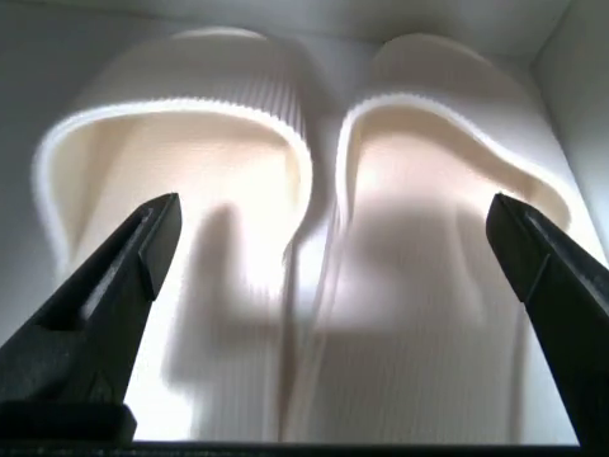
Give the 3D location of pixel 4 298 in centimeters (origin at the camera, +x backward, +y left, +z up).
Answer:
(-13.8, 10.1, -2.4)

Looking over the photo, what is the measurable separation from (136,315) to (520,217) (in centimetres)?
10.0

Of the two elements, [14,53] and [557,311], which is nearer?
[557,311]

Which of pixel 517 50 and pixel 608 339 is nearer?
pixel 608 339

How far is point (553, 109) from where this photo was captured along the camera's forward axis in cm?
20.8

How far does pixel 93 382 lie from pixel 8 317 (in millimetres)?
83

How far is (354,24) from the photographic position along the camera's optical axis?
21.4 centimetres

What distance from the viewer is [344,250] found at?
0.500 ft

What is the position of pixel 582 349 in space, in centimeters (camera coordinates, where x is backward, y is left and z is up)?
(-8.3, -5.7, -2.5)

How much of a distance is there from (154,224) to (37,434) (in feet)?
0.190

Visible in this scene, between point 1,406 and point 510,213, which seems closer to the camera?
point 1,406

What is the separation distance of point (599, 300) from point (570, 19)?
18.4cm

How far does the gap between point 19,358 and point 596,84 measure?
0.227 meters

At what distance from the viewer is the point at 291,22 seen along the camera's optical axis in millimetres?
217

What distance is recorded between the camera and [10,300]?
138 millimetres

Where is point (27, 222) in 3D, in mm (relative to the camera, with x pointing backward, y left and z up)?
(-152, 102, 2)

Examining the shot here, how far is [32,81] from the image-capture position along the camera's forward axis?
0.597 feet

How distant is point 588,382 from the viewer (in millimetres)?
81

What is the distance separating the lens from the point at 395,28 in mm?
213

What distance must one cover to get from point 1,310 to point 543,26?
26.2 centimetres

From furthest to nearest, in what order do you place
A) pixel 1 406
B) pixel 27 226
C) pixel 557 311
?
pixel 27 226, pixel 557 311, pixel 1 406

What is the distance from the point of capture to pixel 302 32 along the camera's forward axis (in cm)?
22.0

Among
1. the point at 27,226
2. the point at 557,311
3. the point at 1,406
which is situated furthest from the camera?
the point at 27,226
